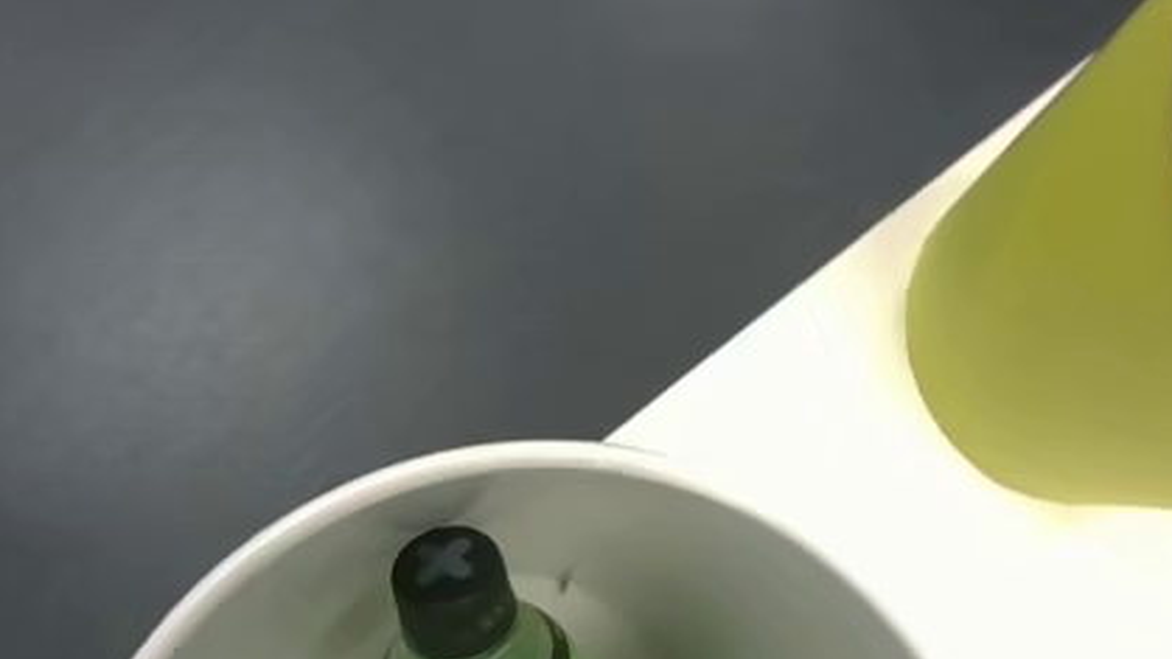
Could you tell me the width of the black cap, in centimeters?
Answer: Approx. 2.9 centimetres.
